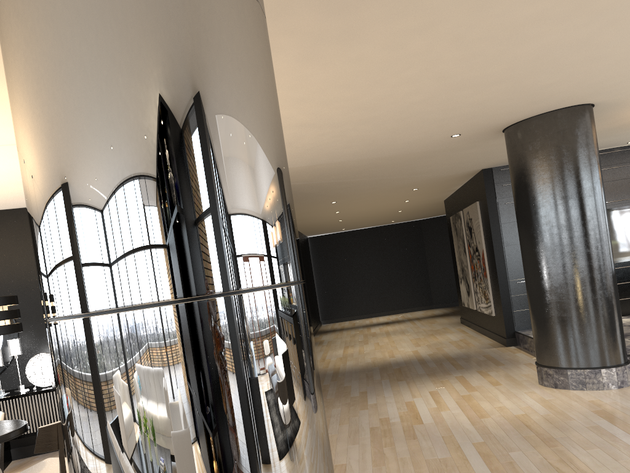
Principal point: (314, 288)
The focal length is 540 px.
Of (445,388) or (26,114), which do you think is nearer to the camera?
(26,114)

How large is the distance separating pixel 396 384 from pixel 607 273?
9.10 feet

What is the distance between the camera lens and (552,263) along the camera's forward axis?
5.40 m

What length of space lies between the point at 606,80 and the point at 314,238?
12.5 m

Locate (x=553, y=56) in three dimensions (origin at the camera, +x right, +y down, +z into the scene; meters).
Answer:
(1.63, -1.58, 3.71)

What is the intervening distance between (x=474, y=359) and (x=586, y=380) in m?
2.41

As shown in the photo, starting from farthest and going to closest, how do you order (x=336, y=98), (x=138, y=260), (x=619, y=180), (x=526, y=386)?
(x=619, y=180)
(x=526, y=386)
(x=336, y=98)
(x=138, y=260)

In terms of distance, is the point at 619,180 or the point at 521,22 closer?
the point at 521,22

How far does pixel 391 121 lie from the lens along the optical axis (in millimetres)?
4756

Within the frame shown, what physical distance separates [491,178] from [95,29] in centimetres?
806

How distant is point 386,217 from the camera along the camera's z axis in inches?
554

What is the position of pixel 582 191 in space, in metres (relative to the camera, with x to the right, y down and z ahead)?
(2.56, -0.93, 5.19)

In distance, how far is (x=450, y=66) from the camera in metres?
3.59

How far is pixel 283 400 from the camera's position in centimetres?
100

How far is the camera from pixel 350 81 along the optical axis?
360 centimetres

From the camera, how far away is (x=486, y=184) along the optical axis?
8245 millimetres

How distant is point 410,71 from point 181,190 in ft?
10.1

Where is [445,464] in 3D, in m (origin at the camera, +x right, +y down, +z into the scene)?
(0.95, 1.28, 3.96)

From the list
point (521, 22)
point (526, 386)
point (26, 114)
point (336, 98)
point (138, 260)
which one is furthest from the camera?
point (526, 386)

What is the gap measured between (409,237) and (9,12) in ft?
52.2

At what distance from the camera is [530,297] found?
225 inches

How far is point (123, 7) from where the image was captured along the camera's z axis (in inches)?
34.3
